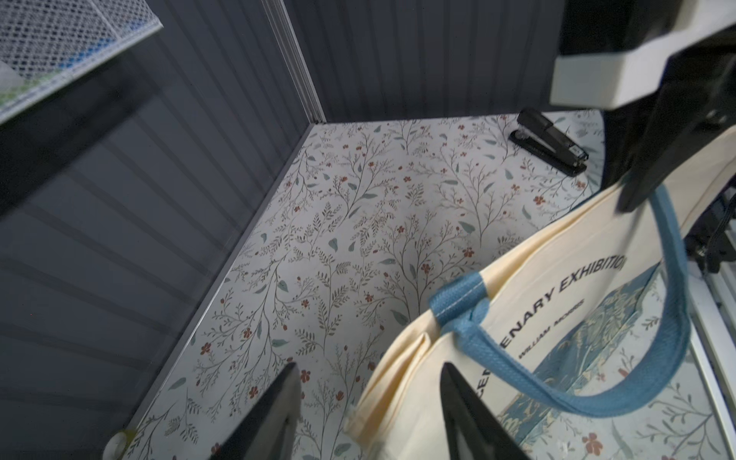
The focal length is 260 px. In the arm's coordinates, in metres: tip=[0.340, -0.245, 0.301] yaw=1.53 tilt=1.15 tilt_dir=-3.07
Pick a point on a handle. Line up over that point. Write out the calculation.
Handle: pixel (461, 313)
Spot straight below the gripper: (376, 381)
Error right in the picture ~ 0.039 m
Error up in the picture ~ 0.025 m
Picture right, in the arm's axes = (cos(yaw), sin(yaw)) = (cos(1.53), sin(1.53)) = (0.041, 0.999)
Picture up, in the arm's axes = (-sin(yaw), cos(yaw)) = (-0.999, 0.041)
Move = error right * picture right + error up * picture up = 0.039 * (0.041, 0.999) + 0.025 * (-0.999, 0.041) = (-0.023, 0.040) m
Target = tip + move = (0.340, -0.245) + (-0.023, 0.040) = (0.317, -0.205) m
Distance to move = sqrt((-0.023)**2 + 0.040**2) = 0.046 m
Lined up already (within 0.02 m)? 0.046 >= 0.02, so no
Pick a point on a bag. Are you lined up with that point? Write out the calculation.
Bag: pixel (548, 283)
Spot straight below the gripper: (376, 381)
Error right in the picture ~ 0.097 m
Error up in the picture ~ 0.052 m
Picture right, in the arm's axes = (cos(yaw), sin(yaw)) = (cos(1.53), sin(1.53)) = (0.041, 0.999)
Picture up, in the arm's axes = (-sin(yaw), cos(yaw)) = (-0.999, 0.041)
Move = error right * picture right + error up * picture up = 0.097 * (0.041, 0.999) + 0.052 * (-0.999, 0.041) = (-0.048, 0.099) m
Target = tip + move = (0.340, -0.245) + (-0.048, 0.099) = (0.292, -0.146) m
Distance to move = sqrt((-0.048)**2 + 0.099**2) = 0.110 m
Lined up (within 0.02 m)? 0.110 >= 0.02, so no
